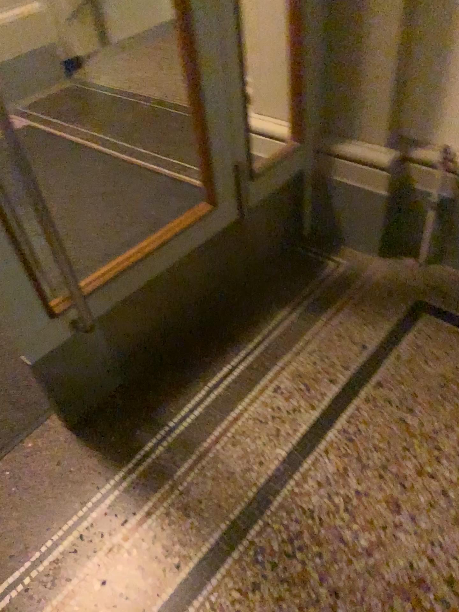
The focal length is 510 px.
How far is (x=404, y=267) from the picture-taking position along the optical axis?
193cm

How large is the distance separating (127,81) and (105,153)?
0.50m

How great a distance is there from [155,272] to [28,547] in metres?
0.84

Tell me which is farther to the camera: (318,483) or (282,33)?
(282,33)

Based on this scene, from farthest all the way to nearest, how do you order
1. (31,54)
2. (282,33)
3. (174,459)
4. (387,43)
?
(31,54), (282,33), (387,43), (174,459)

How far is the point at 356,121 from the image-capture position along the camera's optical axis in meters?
1.78

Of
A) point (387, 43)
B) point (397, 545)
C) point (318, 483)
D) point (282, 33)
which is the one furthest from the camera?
point (282, 33)

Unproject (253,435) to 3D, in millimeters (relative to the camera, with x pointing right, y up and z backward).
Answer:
(74, -400, -1500)

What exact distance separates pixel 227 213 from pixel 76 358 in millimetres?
704

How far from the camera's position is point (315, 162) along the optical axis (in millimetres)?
1960

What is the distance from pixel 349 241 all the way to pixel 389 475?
98cm

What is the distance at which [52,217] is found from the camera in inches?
97.4

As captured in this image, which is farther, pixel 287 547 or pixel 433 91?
pixel 433 91

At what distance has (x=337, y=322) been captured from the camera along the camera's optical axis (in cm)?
179

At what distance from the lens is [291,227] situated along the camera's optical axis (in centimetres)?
211

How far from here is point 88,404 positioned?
1619 millimetres

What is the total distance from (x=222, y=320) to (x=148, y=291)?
348 millimetres

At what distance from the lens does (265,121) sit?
6.70 feet

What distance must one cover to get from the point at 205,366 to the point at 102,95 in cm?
263

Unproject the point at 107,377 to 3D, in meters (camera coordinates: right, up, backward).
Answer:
(-0.39, -0.25, -1.65)

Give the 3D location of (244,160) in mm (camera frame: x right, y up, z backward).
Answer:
(53, 475, -1733)

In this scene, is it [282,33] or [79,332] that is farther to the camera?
[282,33]

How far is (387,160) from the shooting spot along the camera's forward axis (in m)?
1.78
